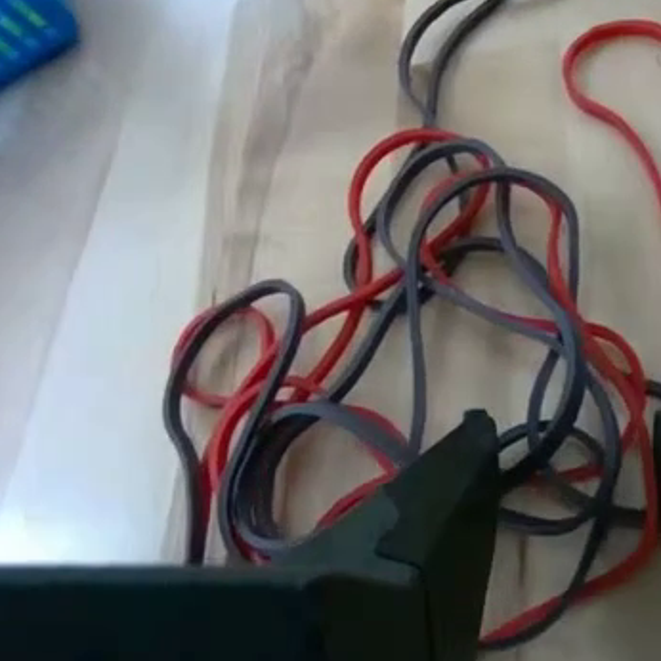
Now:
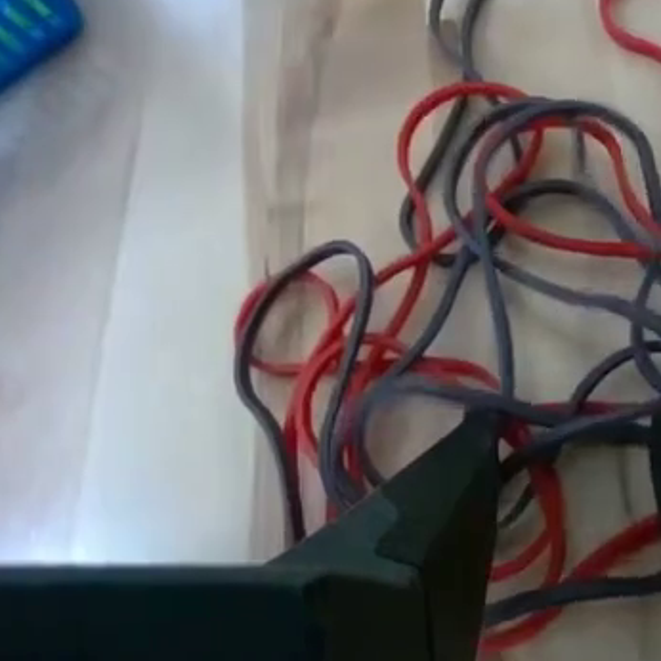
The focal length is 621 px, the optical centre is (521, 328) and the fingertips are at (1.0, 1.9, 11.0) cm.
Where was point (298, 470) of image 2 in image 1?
[208, 503]
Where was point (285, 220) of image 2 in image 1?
[238, 251]
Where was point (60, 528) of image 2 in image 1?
out of view
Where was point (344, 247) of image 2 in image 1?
[281, 287]
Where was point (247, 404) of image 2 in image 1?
[170, 431]
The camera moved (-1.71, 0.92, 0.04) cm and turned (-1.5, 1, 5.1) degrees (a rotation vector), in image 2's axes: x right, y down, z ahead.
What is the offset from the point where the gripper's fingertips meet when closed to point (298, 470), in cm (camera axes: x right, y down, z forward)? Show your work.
Same point in image 1: (208, 503)
Lens distortion: small
With the camera's turn undone = (208, 503) rotated by (1.5, -1, -5.1) degrees = (213, 515)
Shift in x = 213 − 298 = -85 px
Pixels from centre = 213 − 521 = -308 px
Depth = (focal length × move right − pixels from centre × move ahead) ÷ shift = (621 × (-1.71) − (-308) × 0.04) ÷ (-85) = (-1061.91 − (-12.32)) ÷ (-85) = -1049.59 ÷ (-85) = 12.3 cm
Right of the camera = (x − centre x) × depth ÷ focal length = (298 − 521) × 12.3 ÷ 621 = -4.4 cm
Down from the camera = (y − centre y) × depth ÷ focal length = (470 − 328) × 12.3 ÷ 621 = 2.8 cm
From the fingertips = (right, down, depth) − fingertips = (-4.4, 2.8, 12.3) − (1.0, 1.9, 11.0) = (-5.4, 0.9, 1.3) cm
Would closing now pinch that exact spot? no
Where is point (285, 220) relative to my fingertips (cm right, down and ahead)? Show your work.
Same point in image 1: (238, 251)
Lens distortion: small
With the camera's turn undone = (238, 251) rotated by (1.5, -1, -5.1) degrees = (217, 260)
Shift in x = 217 − 285 = -68 px
Pixels from centre = 217 − 521 = -304 px
Depth = (focal length × move right − pixels from centre × move ahead) ÷ shift = (621 × (-1.71) − (-304) × 0.04) ÷ (-68) = (-1061.91 − (-12.16)) ÷ (-68) = -1049.75 ÷ (-68) = 15.4 cm
Right of the camera = (x − centre x) × depth ÷ focal length = (285 − 521) × 15.4 ÷ 621 = -5.9 cm
Down from the camera = (y − centre y) × depth ÷ focal length = (220 − 328) × 15.4 ÷ 621 = -2.7 cm
From the fingertips = (right, down, depth) − fingertips = (-5.9, -2.7, 15.4) − (1.0, 1.9, 11.0) = (-6.9, -4.6, 4.4) cm
Would closing now pinch that exact spot? no
